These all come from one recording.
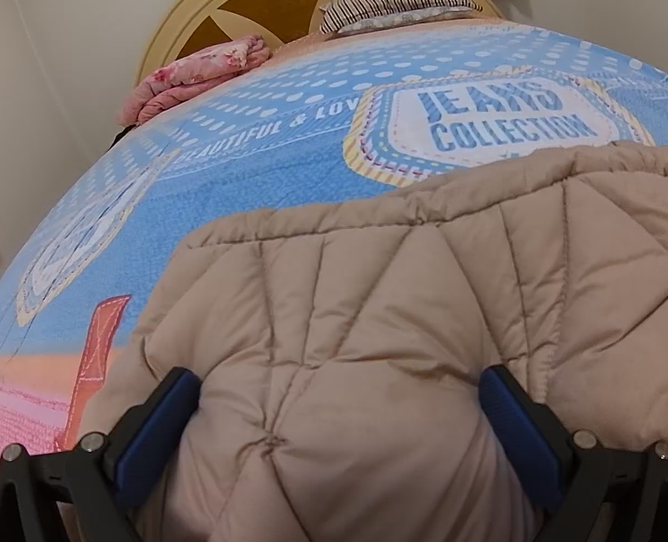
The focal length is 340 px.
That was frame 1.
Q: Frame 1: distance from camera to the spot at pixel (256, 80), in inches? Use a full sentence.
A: The camera is separated from the spot at pixel (256, 80) by 30.0 inches.
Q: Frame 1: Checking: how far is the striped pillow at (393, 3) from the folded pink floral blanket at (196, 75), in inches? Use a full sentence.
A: The actual distance between the striped pillow at (393, 3) and the folded pink floral blanket at (196, 75) is close to 30.1 inches.
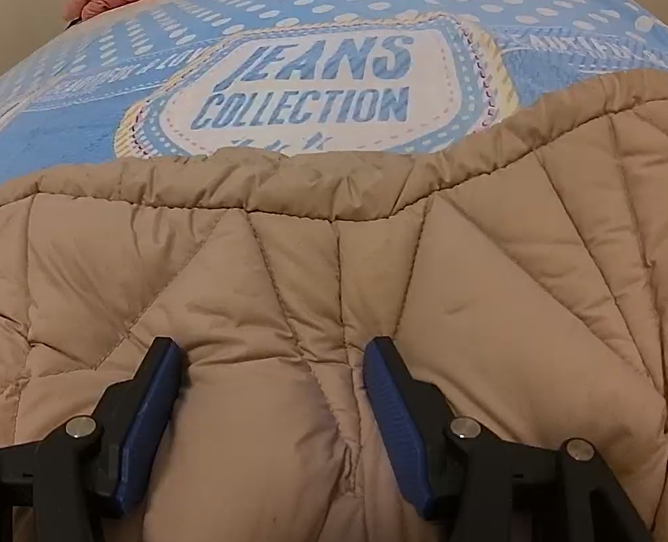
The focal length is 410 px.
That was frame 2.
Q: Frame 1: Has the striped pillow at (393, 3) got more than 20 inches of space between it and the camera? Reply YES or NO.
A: YES
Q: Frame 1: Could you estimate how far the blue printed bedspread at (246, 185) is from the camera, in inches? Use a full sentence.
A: The blue printed bedspread at (246, 185) sits 12.1 inches from the camera.
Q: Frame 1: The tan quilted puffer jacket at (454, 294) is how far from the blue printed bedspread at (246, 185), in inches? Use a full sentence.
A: The blue printed bedspread at (246, 185) and the tan quilted puffer jacket at (454, 294) are 9.9 inches apart.
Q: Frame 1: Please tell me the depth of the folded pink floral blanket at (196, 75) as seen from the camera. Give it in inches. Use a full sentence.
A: The camera sees the folded pink floral blanket at (196, 75) at a depth of 35.9 inches.
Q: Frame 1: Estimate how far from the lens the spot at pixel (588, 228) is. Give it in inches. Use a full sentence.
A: The distance between the camera and the spot at pixel (588, 228) comes out to 3.9 inches.
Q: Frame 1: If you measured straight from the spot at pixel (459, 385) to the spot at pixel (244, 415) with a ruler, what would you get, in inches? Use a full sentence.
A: Taking depth into account, the spot at pixel (459, 385) and the spot at pixel (244, 415) are 2.7 inches apart.
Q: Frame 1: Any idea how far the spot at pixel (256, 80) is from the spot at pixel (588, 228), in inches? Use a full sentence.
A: The distance from the spot at pixel (256, 80) to the spot at pixel (588, 228) is 34.4 inches.
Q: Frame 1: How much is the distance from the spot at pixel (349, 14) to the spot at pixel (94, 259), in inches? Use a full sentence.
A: Measured in 3D, the distance from the spot at pixel (349, 14) to the spot at pixel (94, 259) is 47.0 inches.
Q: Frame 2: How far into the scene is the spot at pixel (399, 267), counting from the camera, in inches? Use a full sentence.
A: Seen from the camera, the spot at pixel (399, 267) lies at a depth of 4.8 inches.
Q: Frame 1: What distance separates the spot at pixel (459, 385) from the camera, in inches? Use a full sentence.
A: Looking through the camera, the spot at pixel (459, 385) is about 3.7 inches away.
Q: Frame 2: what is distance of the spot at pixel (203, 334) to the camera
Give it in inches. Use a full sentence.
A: The distance between the lens and the spot at pixel (203, 334) is 4.2 inches.
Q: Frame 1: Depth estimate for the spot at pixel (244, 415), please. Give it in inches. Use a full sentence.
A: From the look of it, the spot at pixel (244, 415) is 3.7 inches from the camera.
